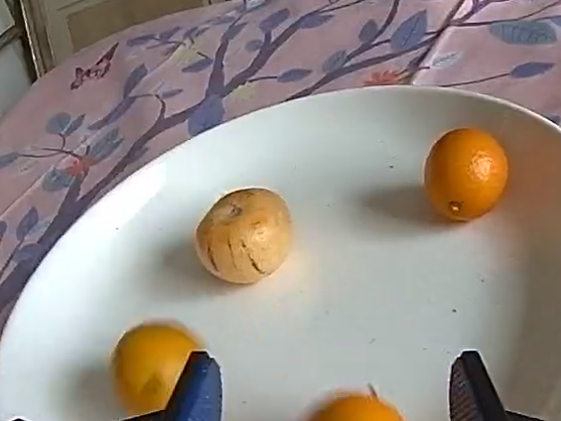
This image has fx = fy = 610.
Question: If I'm looking through this camera, how far away is the pale yellow fruit located at x=242, y=237? Roughly is fine.
Answer: Around 245 mm.

Question: The small orange located at x=469, y=170 is how far from the camera? Roughly is fine.
Answer: Somewhere near 242 mm.

Question: Report the point-to-point distance between the pale yellow fruit located at x=242, y=237 and the white plate located at x=385, y=291. Roughly is fine.
Answer: Looks like 61 mm.

Question: How wide does the hand have to open to take the pale yellow fruit located at x=242, y=237? Roughly is fine.
Answer: It's about 42 mm across.

